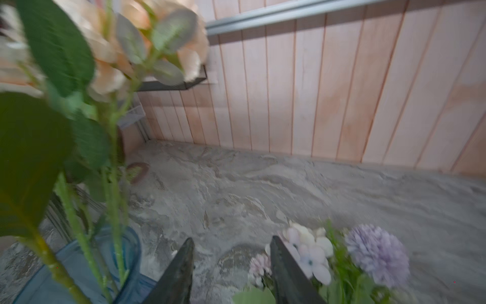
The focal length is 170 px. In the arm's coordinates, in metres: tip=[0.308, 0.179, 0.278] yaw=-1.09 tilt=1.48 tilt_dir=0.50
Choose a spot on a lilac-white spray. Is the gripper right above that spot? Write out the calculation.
Lilac-white spray: at (310, 252)
Going straight down, the gripper lands: below the image
Error right in the image ≈ 0.078 m
Error up in the image ≈ 0.062 m
Image right, in the arm's axes = (cos(yaw), sin(yaw)) = (cos(-1.09), sin(-1.09)) = (0.462, -0.887)
Image up, in the arm's axes = (-sin(yaw), cos(yaw)) = (0.887, 0.462)
Move = error right * image right + error up * image up = 0.078 * (0.462, -0.887) + 0.062 * (0.887, 0.462) = (0.091, -0.041) m
Target = tip + move = (0.308, 0.179) + (0.091, -0.041) = (0.399, 0.138) m
Distance to move = sqrt(0.091^2 + (-0.041)^2) = 0.100 m
Lined up (within 0.02 m)? 0.100 >= 0.02, so no
